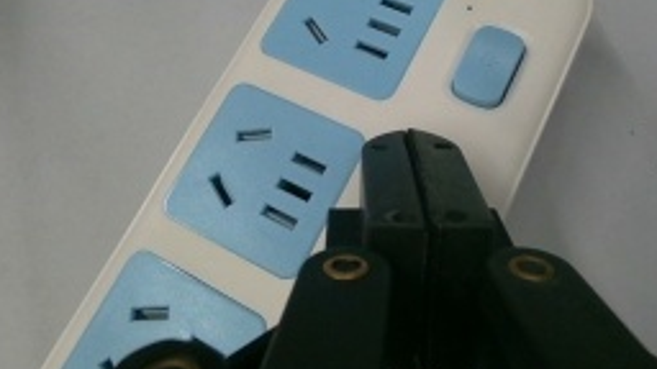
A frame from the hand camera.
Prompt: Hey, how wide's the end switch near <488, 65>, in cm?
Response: About 1.1 centimeters.

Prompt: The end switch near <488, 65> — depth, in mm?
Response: I'd estimate 118 millimeters.

